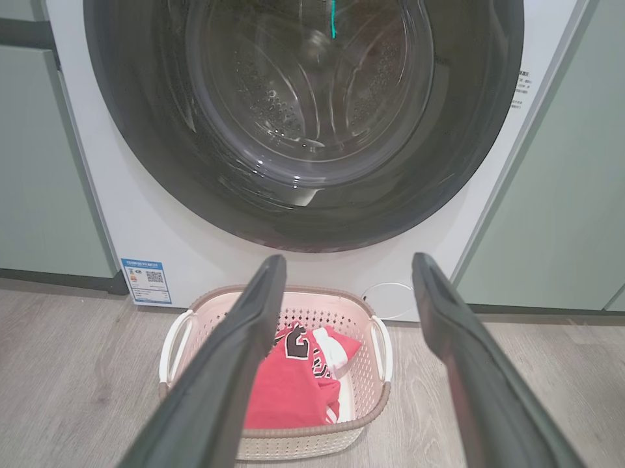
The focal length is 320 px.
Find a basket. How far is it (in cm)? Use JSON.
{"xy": [385, 383], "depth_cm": 43.9}
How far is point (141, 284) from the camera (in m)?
0.586
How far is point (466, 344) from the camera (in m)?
0.070
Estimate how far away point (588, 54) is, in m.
0.413
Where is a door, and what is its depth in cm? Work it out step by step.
Pixel: (463, 162)
Endpoints: (116, 126), (501, 126)
Size in pixels = 501 - 116 = 385 px
Physical size ≈ 48.2 cm
Distance from the camera = focal length · physical size / size in pixels = 320 · 48.2 / 385 = 40.1 cm
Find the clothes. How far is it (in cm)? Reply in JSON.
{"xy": [287, 390], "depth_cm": 44.1}
